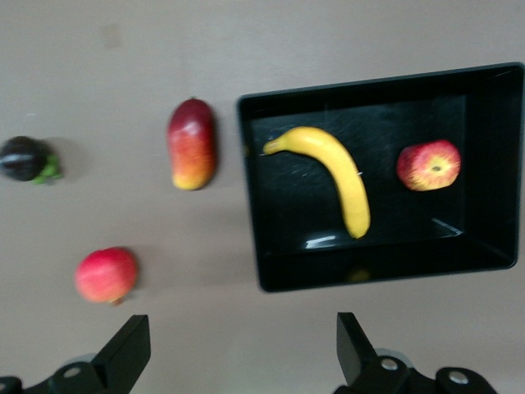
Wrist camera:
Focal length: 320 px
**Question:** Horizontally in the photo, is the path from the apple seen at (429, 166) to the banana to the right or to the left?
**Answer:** Left.

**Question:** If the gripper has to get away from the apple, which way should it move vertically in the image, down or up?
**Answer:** Down.

